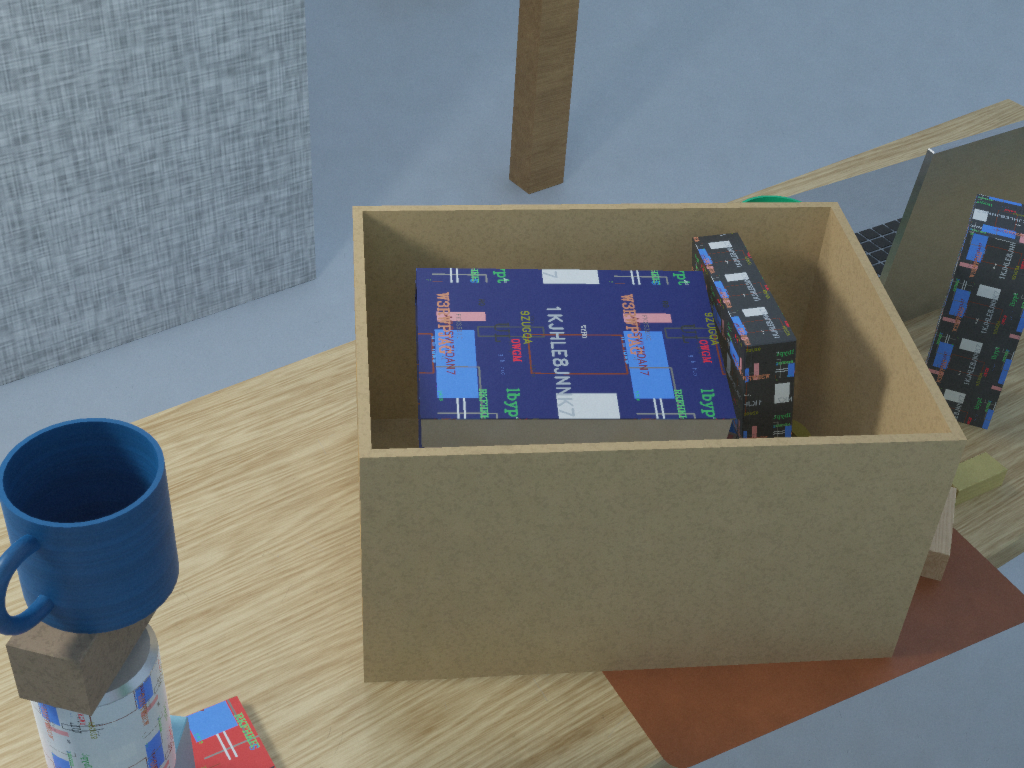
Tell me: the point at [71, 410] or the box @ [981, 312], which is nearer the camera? the box @ [981, 312]
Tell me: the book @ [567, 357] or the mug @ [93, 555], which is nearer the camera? the mug
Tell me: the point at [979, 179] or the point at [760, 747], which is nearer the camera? the point at [979, 179]
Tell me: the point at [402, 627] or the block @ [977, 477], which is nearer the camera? the point at [402, 627]
